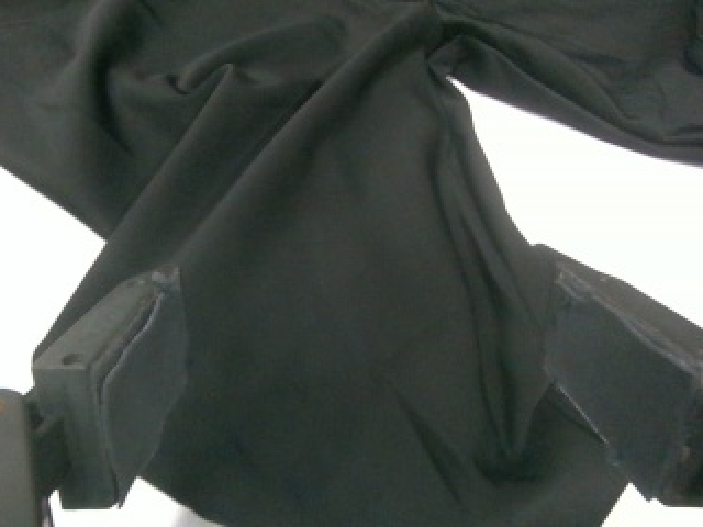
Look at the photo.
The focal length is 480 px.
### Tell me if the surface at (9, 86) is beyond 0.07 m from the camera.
yes

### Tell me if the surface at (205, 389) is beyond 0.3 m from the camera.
no

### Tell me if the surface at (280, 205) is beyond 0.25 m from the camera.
no

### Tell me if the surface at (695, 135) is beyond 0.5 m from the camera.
no

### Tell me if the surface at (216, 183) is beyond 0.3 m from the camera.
no

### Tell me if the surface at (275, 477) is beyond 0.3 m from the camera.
no

